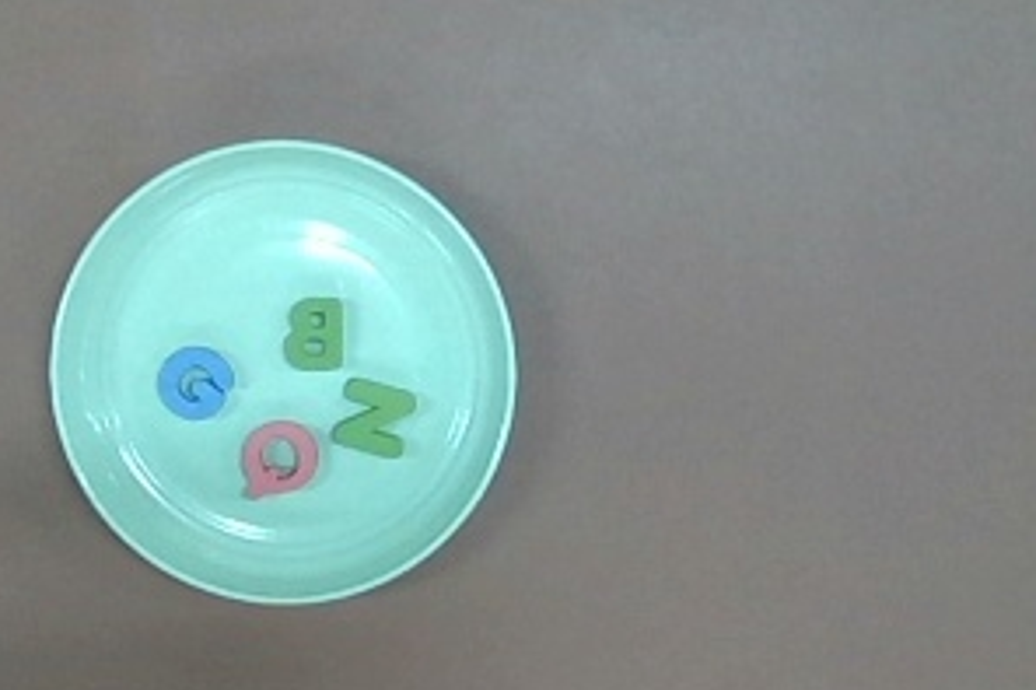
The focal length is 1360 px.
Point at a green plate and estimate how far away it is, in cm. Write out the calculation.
Pixel: (285, 341)
Edges: (50, 371), (512, 371)
Size in pixels = 512 − 50 = 462 px
Physical size ≈ 19.7 cm
Depth = focal length × physical size / size in pixels = 1360 × 19.7 / 462 = 58.0 cm
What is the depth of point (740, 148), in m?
0.58
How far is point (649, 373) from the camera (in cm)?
59.8
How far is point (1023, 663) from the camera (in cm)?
61.2
